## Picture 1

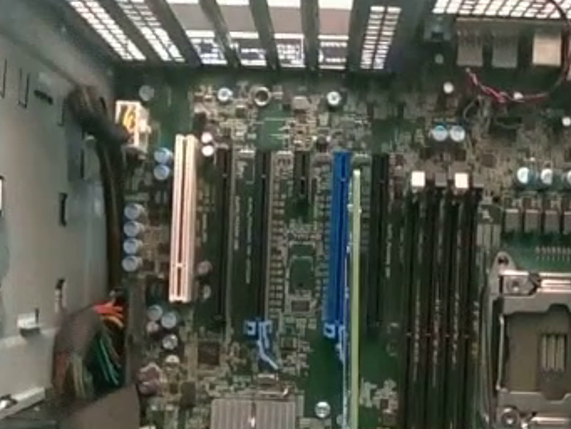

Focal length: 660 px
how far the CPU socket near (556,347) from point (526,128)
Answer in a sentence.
It comes to 4.6 inches.
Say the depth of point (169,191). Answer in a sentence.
It's 14.0 inches away.
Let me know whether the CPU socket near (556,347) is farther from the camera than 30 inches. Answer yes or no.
No
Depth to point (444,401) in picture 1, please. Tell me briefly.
Roughly 13.3 inches from the viewpoint.
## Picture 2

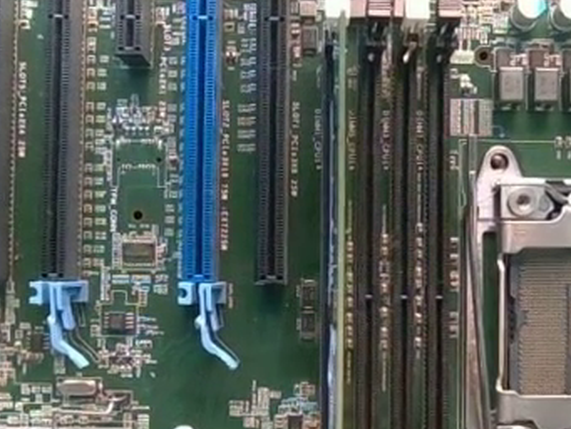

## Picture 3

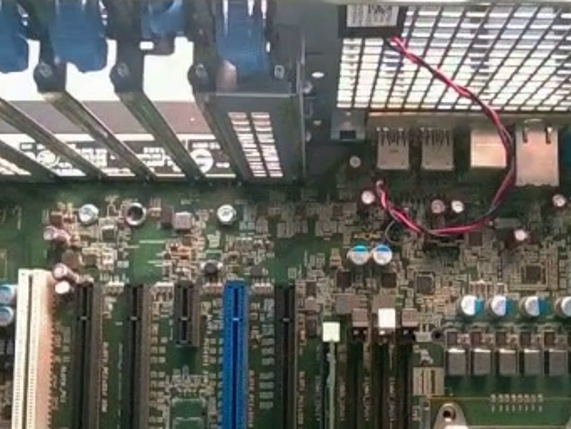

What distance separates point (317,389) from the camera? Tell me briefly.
Approximately 10.6 inches.
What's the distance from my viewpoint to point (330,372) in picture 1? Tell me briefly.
About 13.6 inches from the camera.
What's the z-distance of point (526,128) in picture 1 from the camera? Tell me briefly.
About 13.8 inches from the camera.
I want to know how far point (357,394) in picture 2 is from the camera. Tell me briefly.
Close to 7.4 inches.
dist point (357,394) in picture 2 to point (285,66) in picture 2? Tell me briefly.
Around 3.9 inches, point to point.
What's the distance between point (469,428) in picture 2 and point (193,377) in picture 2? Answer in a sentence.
It's about 3.3 inches.
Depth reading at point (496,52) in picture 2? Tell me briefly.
7.9 inches from the camera.
